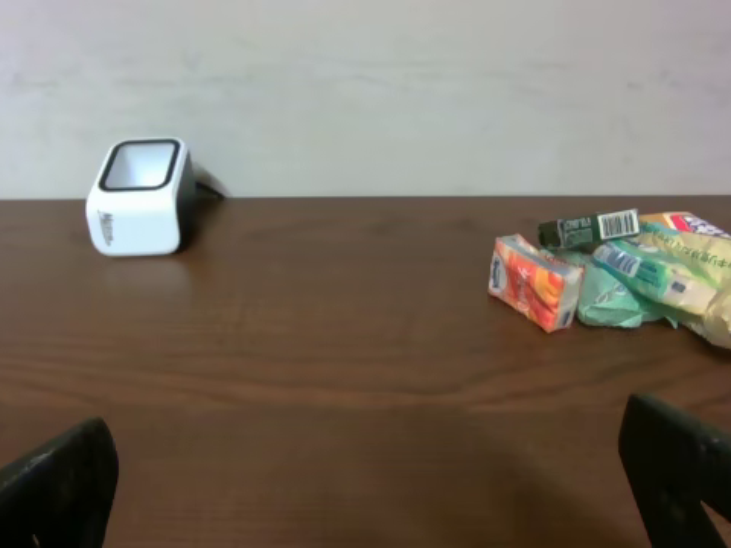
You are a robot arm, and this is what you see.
Distance between end-effector fingertips and the small dark box at x=588, y=230 in cm? Answer in JSON. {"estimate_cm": 36}
